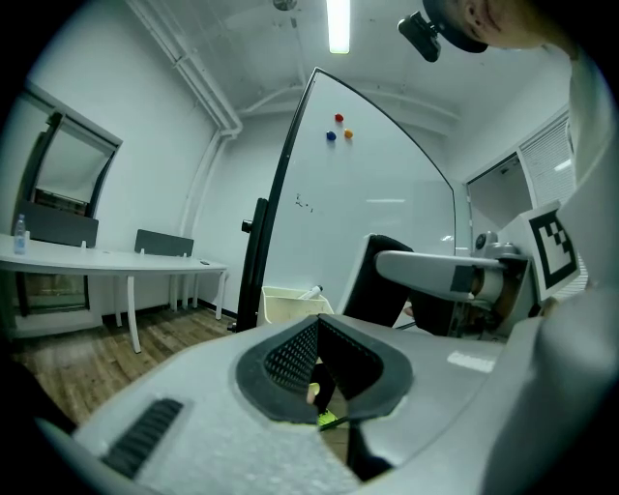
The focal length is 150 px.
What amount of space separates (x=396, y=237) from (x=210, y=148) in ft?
8.567

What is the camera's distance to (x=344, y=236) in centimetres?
35.4

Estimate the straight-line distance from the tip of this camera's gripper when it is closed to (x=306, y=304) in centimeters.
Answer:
15.9

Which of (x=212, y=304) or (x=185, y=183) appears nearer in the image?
(x=185, y=183)

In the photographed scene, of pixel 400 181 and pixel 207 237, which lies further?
pixel 207 237

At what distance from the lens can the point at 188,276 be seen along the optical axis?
5.489 ft

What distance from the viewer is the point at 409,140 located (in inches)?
21.32

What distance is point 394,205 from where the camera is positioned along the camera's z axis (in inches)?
17.54

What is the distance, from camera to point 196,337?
118.0 cm

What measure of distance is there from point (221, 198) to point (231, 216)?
0.336m

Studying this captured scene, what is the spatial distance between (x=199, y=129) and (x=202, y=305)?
261.1 centimetres

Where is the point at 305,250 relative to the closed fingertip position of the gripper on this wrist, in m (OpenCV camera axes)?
(-0.025, -0.041, 0.202)

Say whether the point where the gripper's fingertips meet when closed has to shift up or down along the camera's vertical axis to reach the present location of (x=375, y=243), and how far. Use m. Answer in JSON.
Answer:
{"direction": "up", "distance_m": 0.055}

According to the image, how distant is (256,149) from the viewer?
192.9cm

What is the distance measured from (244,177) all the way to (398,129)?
6.656 ft

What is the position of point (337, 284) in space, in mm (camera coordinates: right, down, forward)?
(58, 96, 343)

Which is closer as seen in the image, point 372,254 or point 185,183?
point 372,254

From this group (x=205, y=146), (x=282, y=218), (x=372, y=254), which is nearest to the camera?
(x=372, y=254)

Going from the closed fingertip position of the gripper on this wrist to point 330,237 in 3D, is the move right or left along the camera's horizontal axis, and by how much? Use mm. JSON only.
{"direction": "right", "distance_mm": 32}

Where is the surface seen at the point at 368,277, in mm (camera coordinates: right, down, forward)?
(51, 30, 127)

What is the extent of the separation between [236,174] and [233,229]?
0.841m

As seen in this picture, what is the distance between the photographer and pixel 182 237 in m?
1.604

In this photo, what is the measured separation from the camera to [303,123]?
31.1 cm

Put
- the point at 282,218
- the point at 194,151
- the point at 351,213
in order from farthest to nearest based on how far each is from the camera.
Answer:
the point at 194,151, the point at 351,213, the point at 282,218

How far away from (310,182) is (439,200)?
80.5cm

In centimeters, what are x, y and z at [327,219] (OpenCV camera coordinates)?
(3.3, -5.8, 33.5)

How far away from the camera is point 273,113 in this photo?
1962 millimetres
